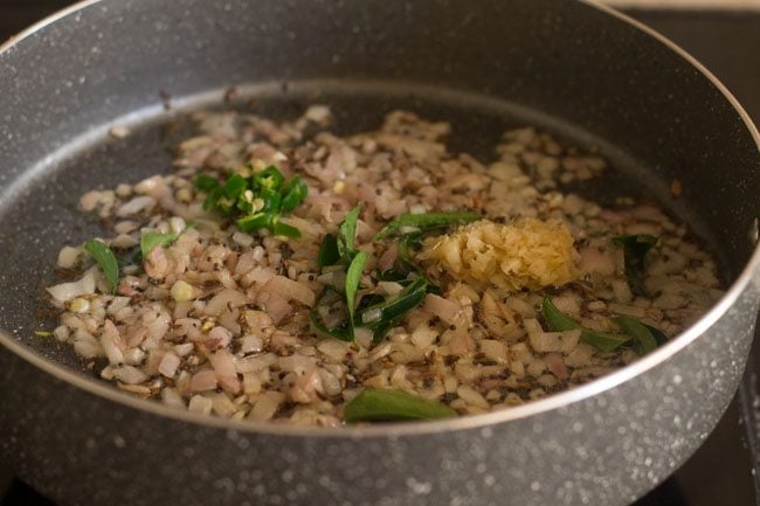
Between the chopped onion at (74,288) and the curry leaf at (393,407), the more distant from the lens is the chopped onion.
A ruler laid along the chopped onion at (74,288) would read about 1.5 centimeters.
Lengthwise, the curry leaf at (393,407) comes in at around 3.1 centimeters.
